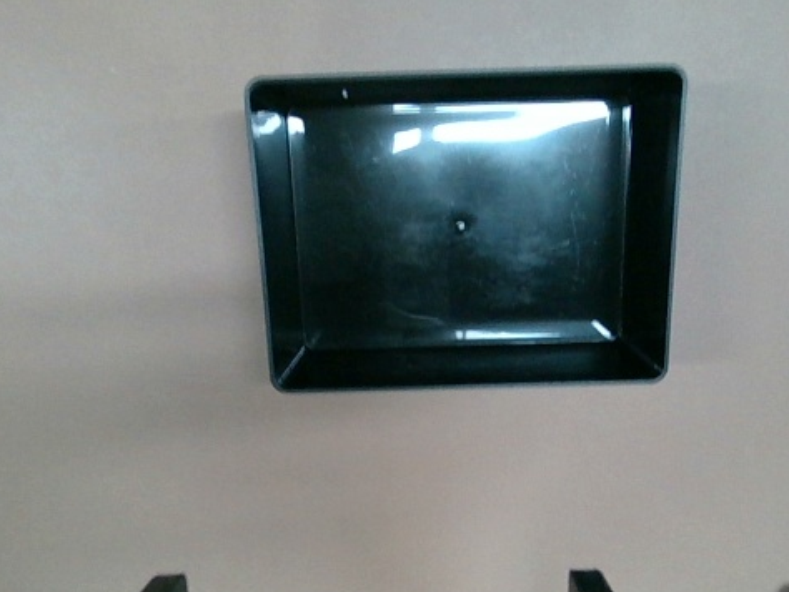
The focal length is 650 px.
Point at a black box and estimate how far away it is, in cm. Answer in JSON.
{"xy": [650, 228], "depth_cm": 54.5}
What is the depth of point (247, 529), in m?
0.669
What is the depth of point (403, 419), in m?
0.636
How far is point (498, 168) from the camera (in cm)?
57.2
